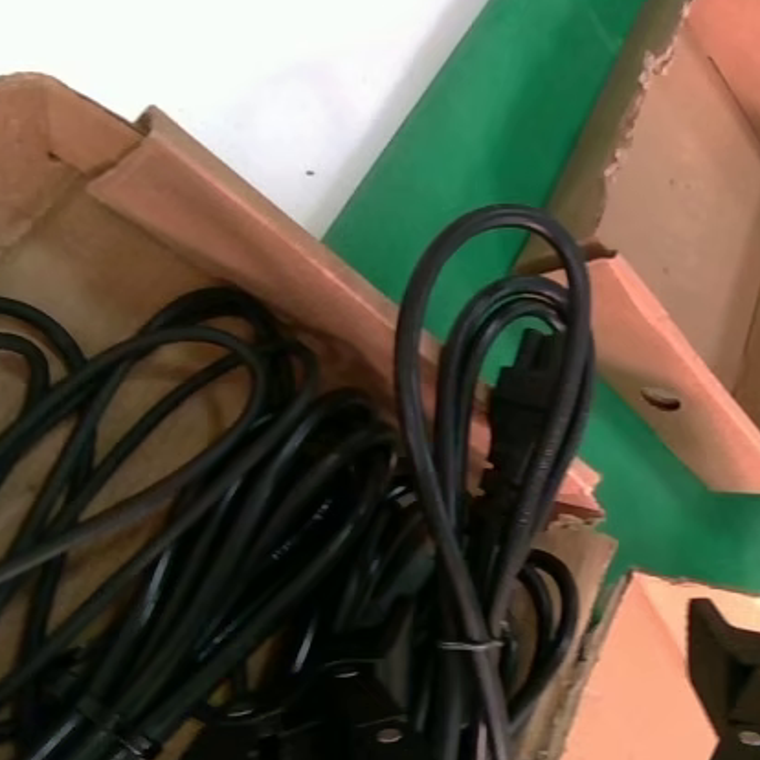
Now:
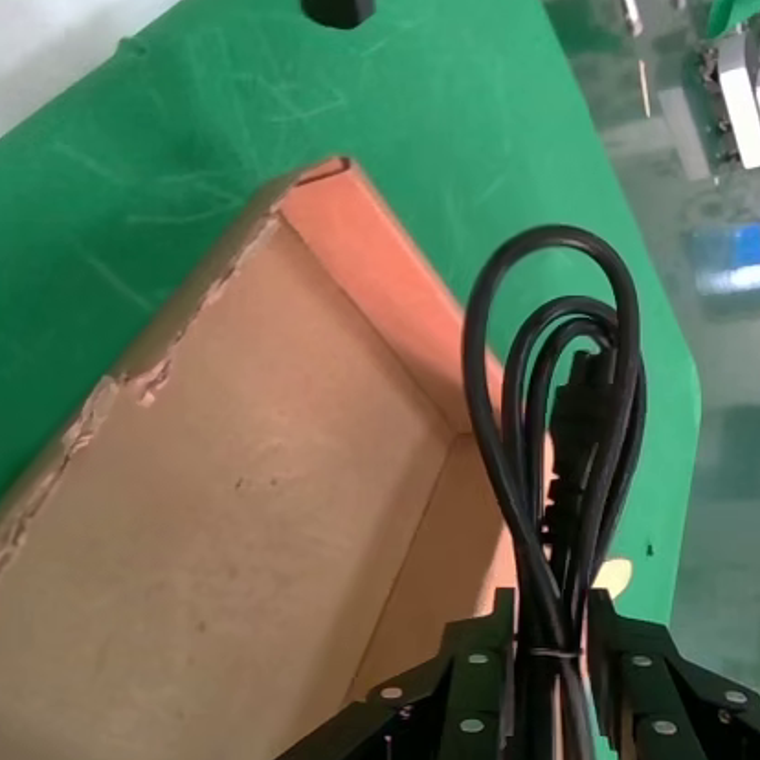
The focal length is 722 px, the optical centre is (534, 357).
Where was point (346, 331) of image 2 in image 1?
[715, 89]
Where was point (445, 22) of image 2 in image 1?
out of view
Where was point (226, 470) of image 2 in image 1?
[664, 169]
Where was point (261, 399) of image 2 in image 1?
[675, 126]
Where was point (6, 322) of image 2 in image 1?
[559, 40]
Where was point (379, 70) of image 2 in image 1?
out of view
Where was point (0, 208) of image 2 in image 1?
out of view
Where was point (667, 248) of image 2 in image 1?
out of view
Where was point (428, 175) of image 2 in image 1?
out of view
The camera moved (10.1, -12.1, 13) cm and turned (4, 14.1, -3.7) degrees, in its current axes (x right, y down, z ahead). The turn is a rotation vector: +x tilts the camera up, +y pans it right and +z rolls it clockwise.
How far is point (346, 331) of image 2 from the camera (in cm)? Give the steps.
Same point in image 1: (715, 89)
Lens distortion: small
Corrected for the turn = (715, 89) rotated by (-4, -14.1, 3.7) degrees = (546, 159)
Parallax in x = 546 − 346 = 200 px
Pixels from centre = 546 − 534 = 12 px
Depth = (focal length × move right − pixels from centre × move ahead) / parallax = (722 × 10.1 − 12 × 13) / 200 = (7292.2 − 156) / 200 = 7136.2 / 200 = 35.7 cm
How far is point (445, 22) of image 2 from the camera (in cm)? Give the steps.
Same point in image 1: out of view, so can't triangulate
Depth ≈ 47.6 cm
